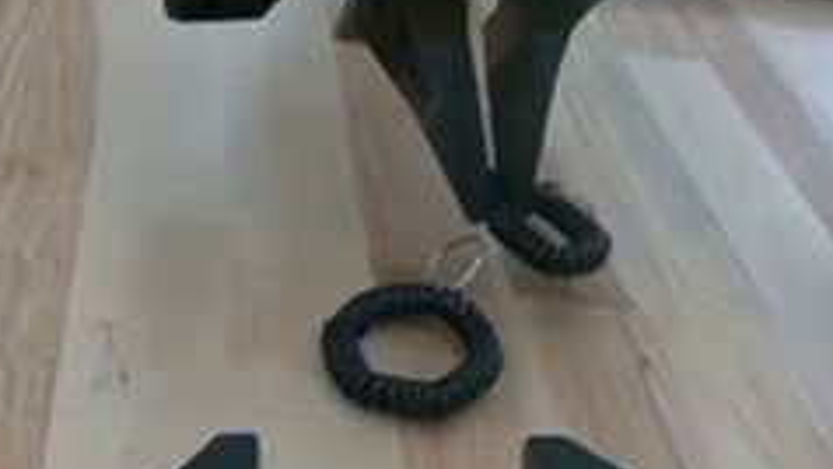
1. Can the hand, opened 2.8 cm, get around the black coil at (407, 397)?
no
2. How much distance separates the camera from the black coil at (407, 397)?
29.2 cm
